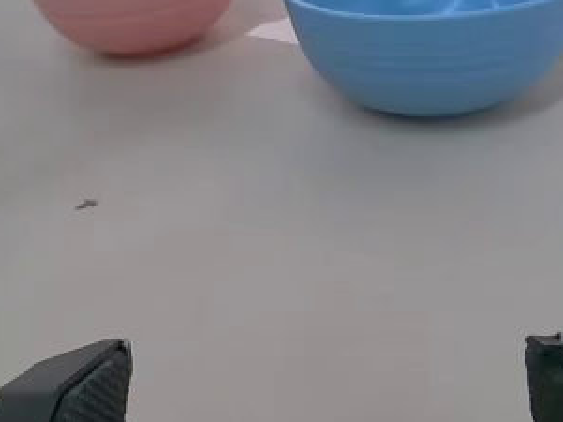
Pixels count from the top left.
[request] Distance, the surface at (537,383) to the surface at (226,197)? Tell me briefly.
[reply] Roughly 206 millimeters in a straight line.
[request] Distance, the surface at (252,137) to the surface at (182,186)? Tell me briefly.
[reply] Roughly 48 millimeters in a straight line.
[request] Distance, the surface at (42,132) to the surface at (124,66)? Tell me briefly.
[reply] Roughly 85 millimeters in a straight line.
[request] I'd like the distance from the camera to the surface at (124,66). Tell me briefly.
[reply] It's roughly 435 millimeters from the lens.
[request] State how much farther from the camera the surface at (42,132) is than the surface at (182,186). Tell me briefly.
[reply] Estimated 63 millimeters.
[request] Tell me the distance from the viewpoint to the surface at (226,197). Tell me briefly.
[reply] Approximately 293 millimeters.
